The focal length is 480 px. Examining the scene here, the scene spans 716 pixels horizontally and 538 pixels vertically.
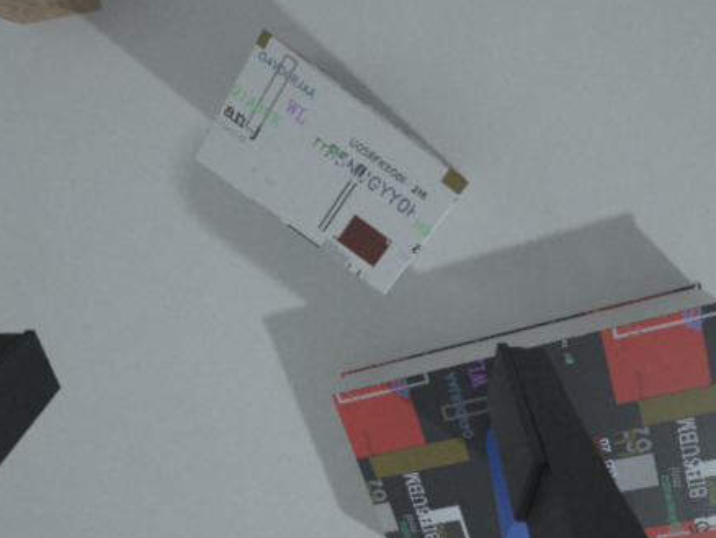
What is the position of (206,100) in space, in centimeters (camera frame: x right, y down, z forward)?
(-7.8, -8.7, 25.9)

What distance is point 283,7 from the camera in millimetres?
242

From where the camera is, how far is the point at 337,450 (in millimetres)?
300

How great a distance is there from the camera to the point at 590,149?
23.6 cm

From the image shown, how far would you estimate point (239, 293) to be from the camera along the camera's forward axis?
0.283 metres

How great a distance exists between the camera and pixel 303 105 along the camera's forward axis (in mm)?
187

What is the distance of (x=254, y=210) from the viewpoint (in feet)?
0.884

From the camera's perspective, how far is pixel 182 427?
0.313 m

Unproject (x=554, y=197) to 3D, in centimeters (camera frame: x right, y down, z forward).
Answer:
(10.0, -3.6, 24.4)

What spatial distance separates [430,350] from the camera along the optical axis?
0.274 metres

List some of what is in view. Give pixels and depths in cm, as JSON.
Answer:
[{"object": "book", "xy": [623, 391], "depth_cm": 23.5}, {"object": "box", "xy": [329, 164], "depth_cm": 19.1}]
